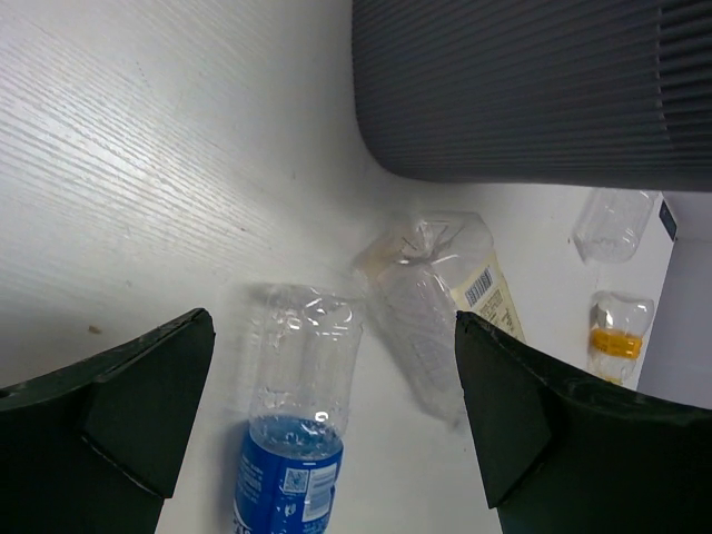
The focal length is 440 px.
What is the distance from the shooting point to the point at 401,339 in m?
0.357

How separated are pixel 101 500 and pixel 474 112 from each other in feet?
0.792

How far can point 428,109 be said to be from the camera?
0.881 feet

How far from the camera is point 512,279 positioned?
478 mm

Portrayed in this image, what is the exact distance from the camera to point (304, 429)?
271mm

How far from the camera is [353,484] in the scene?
1.188ft

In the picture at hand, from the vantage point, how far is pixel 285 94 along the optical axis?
0.940 ft

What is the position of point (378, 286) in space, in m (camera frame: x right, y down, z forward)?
(0.024, 0.012, 0.344)

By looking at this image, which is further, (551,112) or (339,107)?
(339,107)

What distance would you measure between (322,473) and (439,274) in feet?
0.472

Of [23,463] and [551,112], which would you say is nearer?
[23,463]

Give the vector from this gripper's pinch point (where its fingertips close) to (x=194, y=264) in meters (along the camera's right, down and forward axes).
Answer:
(-0.087, -0.021, 0.113)

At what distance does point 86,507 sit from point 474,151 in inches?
10.12

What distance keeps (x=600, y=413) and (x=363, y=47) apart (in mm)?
300

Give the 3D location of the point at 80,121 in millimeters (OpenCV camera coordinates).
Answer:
(-135, -76, 219)

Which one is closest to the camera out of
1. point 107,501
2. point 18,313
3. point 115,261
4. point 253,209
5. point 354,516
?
point 107,501

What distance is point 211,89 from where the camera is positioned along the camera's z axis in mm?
257

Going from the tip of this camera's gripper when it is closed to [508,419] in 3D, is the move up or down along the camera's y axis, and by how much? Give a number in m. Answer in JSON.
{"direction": "down", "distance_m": 0.017}

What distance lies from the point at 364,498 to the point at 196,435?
0.173 meters

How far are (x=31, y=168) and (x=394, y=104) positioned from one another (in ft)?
0.687

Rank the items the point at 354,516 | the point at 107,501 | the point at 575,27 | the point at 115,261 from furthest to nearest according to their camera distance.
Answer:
the point at 354,516 > the point at 115,261 > the point at 575,27 > the point at 107,501

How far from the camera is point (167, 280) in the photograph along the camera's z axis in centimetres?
25.3

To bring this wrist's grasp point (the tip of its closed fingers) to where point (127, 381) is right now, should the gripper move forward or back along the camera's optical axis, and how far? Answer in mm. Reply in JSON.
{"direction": "back", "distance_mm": 56}

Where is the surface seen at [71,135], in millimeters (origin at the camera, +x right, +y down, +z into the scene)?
(-138, -68, 217)

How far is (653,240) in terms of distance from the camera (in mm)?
744

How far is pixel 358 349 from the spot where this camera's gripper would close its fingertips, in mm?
207
